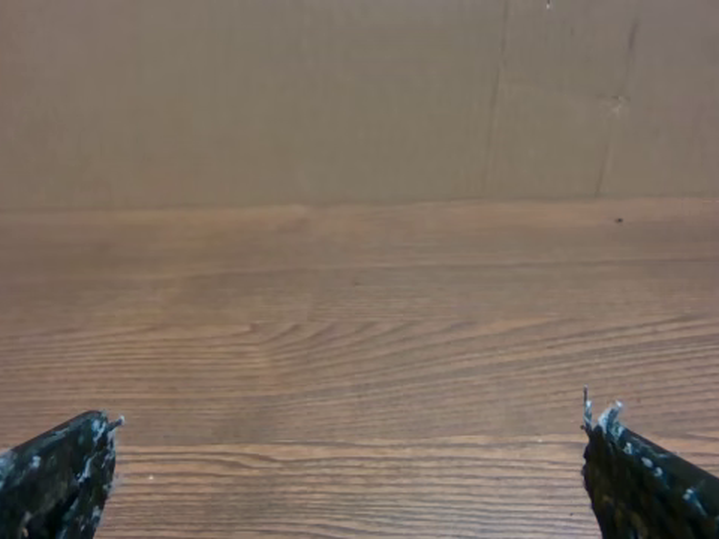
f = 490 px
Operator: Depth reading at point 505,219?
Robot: Around 57.0 centimetres.
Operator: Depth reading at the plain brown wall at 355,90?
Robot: It's about 55.7 centimetres away.
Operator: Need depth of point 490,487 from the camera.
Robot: It's about 27.0 centimetres away.
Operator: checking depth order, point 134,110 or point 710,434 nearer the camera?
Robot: Point 710,434 is the nearer one.
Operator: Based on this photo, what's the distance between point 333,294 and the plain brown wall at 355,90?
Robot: Best guess: 25.6 centimetres.
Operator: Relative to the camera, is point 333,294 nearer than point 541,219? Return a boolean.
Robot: True
